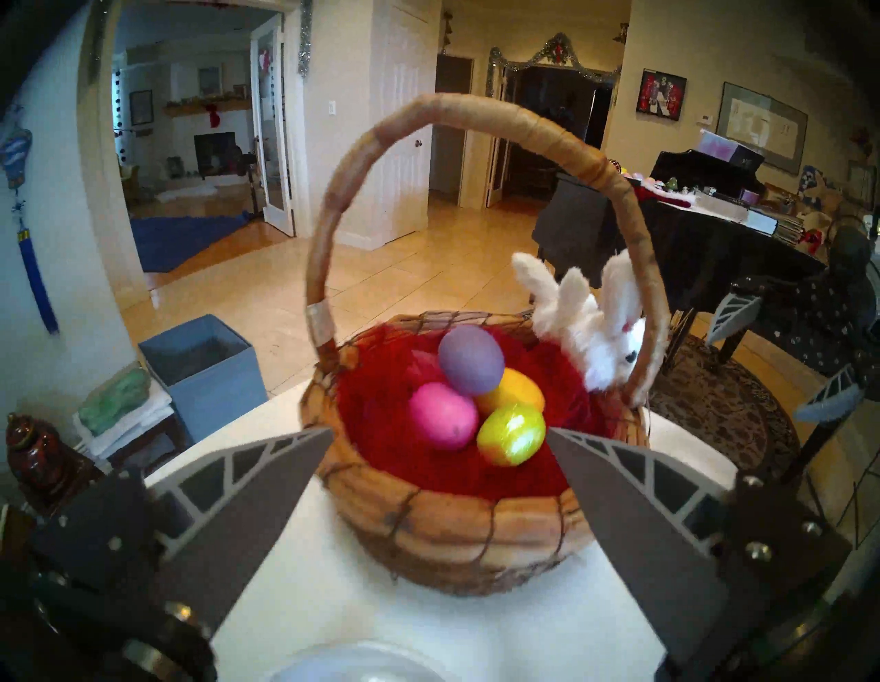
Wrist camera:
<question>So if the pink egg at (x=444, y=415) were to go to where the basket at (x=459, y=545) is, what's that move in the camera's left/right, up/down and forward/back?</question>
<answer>0.6 cm to the right / 4.9 cm down / 4.8 cm back.</answer>
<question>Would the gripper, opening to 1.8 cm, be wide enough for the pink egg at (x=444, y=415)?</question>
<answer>No.</answer>
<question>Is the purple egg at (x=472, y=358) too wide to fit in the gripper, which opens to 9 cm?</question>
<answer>No.</answer>
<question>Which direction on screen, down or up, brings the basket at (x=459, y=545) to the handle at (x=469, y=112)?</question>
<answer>Up.</answer>
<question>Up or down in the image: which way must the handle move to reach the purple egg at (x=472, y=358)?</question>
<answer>Down.</answer>
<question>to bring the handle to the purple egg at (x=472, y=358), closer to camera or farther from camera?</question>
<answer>Farther.</answer>
